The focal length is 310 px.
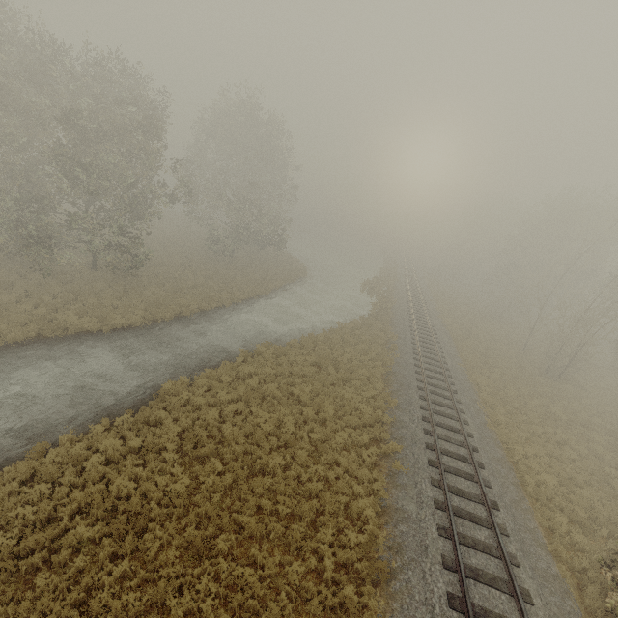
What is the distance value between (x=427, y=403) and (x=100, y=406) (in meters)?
15.7

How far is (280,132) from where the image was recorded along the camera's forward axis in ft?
111

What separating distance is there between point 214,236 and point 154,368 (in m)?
22.7

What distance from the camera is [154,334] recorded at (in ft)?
61.5

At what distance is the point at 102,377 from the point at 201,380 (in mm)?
4474

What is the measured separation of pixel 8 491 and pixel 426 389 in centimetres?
1799

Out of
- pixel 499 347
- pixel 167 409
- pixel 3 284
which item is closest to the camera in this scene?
pixel 167 409

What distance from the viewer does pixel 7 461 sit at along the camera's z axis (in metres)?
9.82

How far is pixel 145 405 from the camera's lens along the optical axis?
43.5 ft

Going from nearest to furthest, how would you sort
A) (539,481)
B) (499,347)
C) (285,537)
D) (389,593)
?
1. (389,593)
2. (285,537)
3. (539,481)
4. (499,347)

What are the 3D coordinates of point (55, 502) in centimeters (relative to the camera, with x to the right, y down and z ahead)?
(-720, 550, 878)

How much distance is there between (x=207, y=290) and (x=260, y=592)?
2155cm

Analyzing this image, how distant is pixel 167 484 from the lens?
10.1 meters

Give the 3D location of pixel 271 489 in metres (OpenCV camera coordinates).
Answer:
(-1.32, 6.37, 10.94)

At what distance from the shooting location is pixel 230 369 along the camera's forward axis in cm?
1652

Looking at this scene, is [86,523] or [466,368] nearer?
[86,523]

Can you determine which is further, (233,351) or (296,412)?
(233,351)

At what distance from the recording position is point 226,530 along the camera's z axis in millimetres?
9297

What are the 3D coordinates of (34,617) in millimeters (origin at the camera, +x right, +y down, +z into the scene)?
(-5713, 6416, 6426)

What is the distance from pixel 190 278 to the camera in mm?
28172

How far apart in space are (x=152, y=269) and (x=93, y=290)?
7.10 metres

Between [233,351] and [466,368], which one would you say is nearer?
[233,351]
